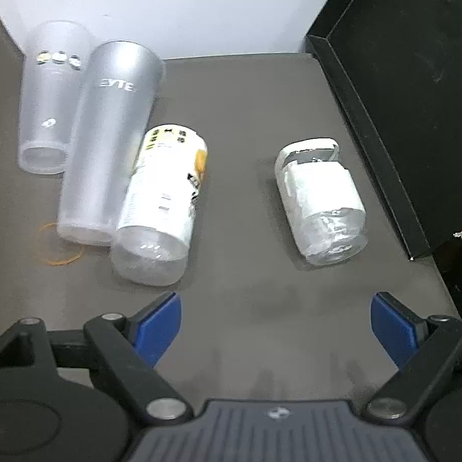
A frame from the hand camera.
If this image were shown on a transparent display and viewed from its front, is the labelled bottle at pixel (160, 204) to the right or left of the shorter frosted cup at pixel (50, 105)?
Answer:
Right.
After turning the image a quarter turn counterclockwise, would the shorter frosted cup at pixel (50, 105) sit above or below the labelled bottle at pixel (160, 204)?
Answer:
Below.
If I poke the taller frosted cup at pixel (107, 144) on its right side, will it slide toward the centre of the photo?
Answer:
No.
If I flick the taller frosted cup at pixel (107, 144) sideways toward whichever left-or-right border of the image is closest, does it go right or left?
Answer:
Left.
